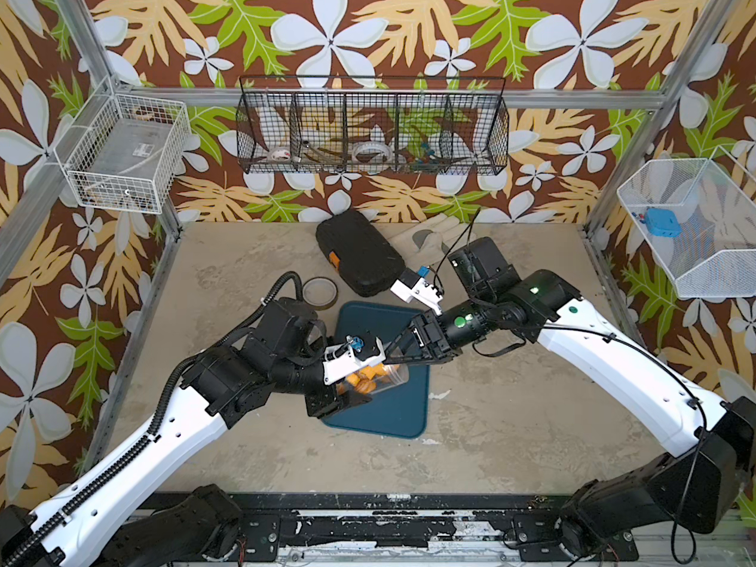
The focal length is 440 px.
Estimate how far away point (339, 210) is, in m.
1.211
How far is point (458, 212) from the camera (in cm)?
124.6
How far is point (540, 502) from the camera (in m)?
0.814
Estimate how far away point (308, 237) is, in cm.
121.2
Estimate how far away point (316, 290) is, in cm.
110.1
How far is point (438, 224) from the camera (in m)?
1.235
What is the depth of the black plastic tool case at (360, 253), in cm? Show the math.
Endpoints: (334, 273), (385, 233)
Real span ~ 17.4 cm
Span in pixels = sqrt((385 - 334)**2 + (273 - 233)**2) = 65 px
Depth = focal length * real span / span in pixels = 440 * 17.4 / 65 = 117.8 cm
